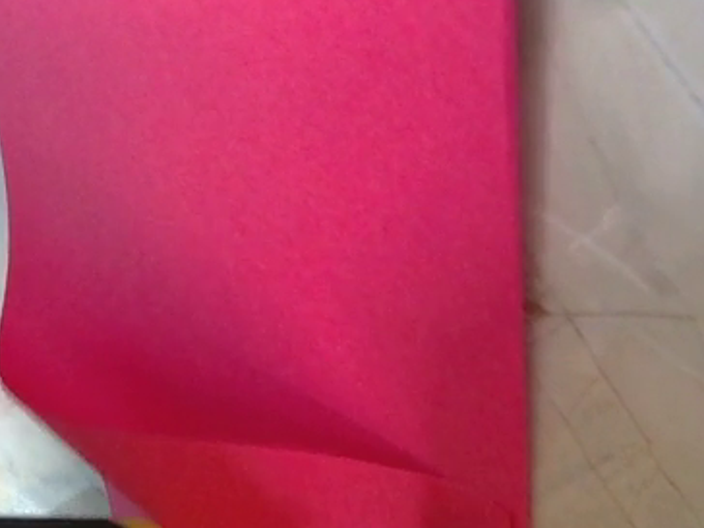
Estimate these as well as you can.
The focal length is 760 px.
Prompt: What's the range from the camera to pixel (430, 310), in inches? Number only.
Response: 3.0

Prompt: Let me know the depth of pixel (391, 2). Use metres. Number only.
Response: 0.067

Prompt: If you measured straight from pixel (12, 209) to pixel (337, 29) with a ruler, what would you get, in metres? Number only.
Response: 0.082

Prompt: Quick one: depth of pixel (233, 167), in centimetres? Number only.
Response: 9.0

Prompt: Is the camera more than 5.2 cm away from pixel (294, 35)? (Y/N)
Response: Y.

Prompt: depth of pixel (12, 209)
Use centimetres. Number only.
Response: 13.2

